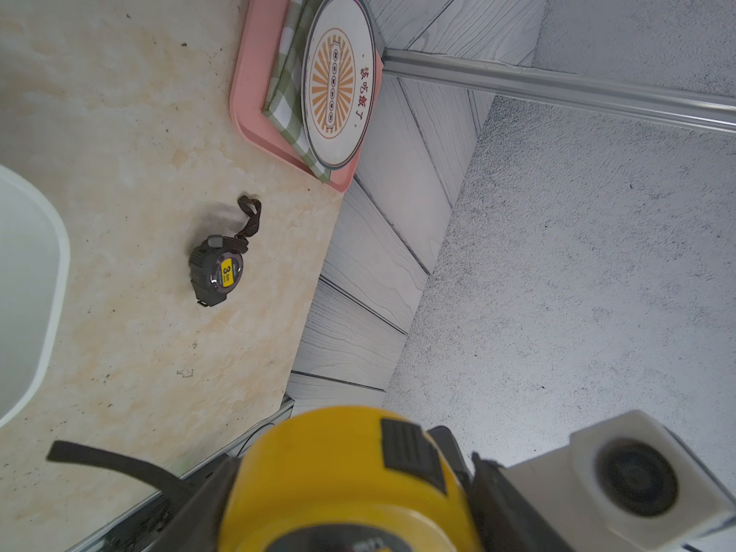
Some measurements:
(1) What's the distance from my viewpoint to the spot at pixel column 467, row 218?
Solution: That's 0.61 meters.
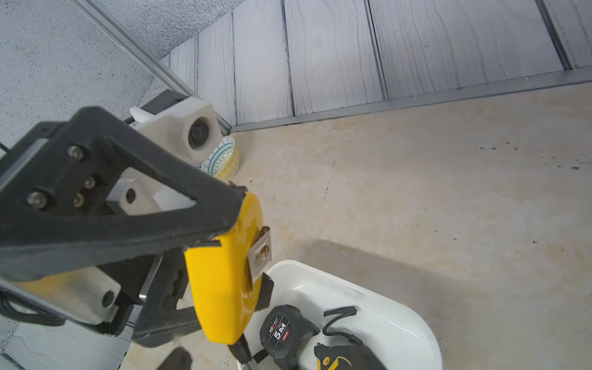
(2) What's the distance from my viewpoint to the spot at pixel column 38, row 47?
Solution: That's 0.52 meters.
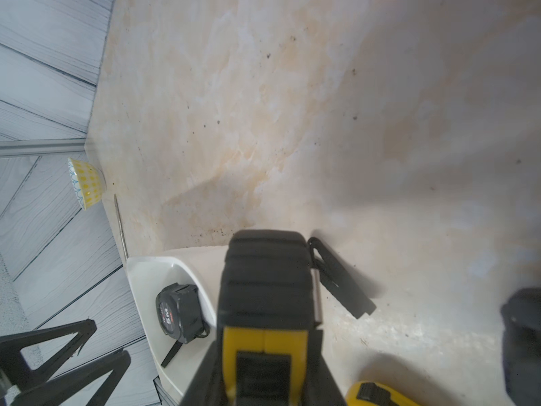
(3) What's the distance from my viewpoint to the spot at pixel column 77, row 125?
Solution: That's 0.58 meters.
